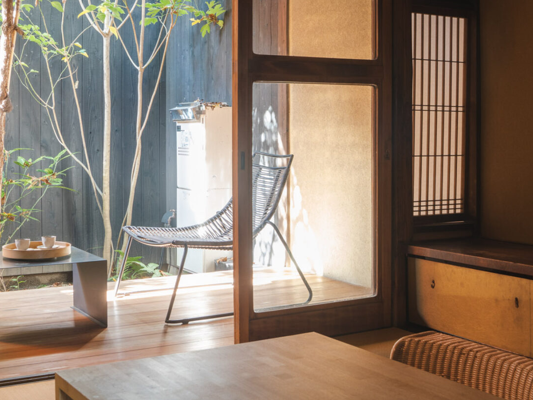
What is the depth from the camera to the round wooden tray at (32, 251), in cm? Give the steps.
Edges: (1, 251), (71, 249)
Physical size across the line of sight ~ 39.6 cm
Size in the image = sqrt((71 - 1)**2 + (251 - 249)**2) = 70 px
Focal length ~ 830 px
Distance from the camera = focal length * physical size / size in the image = 830 * 39.6 / 70 = 469.5 cm
